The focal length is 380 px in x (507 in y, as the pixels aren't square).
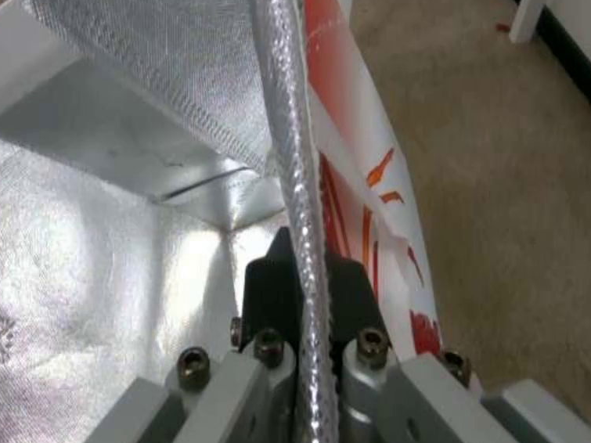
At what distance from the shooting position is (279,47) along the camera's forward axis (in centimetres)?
11.7

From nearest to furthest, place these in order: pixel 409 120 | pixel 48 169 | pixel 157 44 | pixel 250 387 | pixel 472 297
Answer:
pixel 250 387 < pixel 157 44 < pixel 48 169 < pixel 472 297 < pixel 409 120

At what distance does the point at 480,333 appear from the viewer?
0.70 metres

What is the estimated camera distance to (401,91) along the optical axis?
1.01 meters

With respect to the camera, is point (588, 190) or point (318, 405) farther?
point (588, 190)

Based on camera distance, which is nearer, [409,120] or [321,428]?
[321,428]

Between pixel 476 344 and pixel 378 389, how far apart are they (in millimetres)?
687

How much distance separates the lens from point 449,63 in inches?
41.61

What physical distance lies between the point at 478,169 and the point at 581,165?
222 millimetres

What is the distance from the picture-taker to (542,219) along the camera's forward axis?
32.51 inches

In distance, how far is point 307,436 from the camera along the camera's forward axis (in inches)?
3.52

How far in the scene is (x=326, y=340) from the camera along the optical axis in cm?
9.7

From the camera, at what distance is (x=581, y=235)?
0.81 m

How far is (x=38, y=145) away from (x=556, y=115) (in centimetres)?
108.7

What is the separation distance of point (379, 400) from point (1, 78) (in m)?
0.19

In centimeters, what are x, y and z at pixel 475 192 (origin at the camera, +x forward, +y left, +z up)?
(85.8, -38.4, 4.7)

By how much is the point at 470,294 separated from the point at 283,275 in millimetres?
711

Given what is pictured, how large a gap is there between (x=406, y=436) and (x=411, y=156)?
871 millimetres

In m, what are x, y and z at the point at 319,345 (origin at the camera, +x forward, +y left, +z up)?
(0.096, -0.006, -0.023)

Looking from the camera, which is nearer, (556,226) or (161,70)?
(161,70)

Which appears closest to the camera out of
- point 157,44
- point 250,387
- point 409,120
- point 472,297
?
point 250,387

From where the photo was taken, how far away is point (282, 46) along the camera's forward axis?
4.58 inches

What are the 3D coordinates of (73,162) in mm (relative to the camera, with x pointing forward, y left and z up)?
(212, 130, 26)
